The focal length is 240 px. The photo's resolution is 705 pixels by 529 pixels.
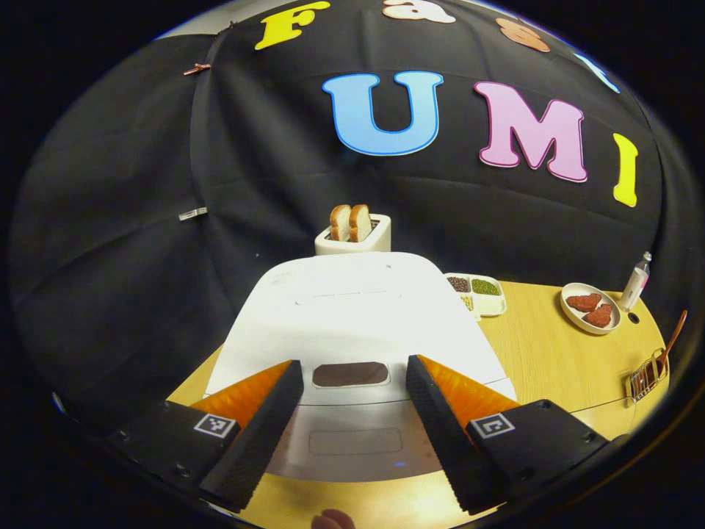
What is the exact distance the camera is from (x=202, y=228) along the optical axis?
71.4 centimetres

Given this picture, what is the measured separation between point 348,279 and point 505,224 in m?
0.506

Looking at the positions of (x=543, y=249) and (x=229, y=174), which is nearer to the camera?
(x=543, y=249)

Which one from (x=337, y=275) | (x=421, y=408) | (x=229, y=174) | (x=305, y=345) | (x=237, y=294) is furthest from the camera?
(x=237, y=294)

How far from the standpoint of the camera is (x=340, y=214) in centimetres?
45.3

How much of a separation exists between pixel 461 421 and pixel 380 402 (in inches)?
2.80

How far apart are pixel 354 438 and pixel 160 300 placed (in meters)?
0.815

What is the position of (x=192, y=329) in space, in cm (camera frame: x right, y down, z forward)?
(-61.0, 27.8, 71.5)

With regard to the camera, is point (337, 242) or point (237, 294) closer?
point (337, 242)

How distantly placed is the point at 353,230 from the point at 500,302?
0.365 m

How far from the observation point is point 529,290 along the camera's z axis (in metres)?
0.479

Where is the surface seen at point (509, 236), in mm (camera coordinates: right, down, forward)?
(428, -88, 535)

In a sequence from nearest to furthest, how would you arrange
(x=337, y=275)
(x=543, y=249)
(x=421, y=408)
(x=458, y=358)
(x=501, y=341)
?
(x=421, y=408), (x=458, y=358), (x=337, y=275), (x=501, y=341), (x=543, y=249)

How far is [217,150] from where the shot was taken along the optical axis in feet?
2.017

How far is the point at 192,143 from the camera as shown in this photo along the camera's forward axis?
0.574 metres

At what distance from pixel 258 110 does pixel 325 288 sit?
2.231ft

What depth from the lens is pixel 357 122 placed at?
1.665 ft

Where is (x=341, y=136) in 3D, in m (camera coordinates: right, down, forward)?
(-0.030, -0.386, 0.538)

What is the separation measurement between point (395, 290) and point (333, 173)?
19.02 inches

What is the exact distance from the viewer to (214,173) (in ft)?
2.147

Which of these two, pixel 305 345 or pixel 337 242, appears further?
pixel 337 242

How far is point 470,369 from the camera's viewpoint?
0.477ft

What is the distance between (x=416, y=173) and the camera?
0.540 metres
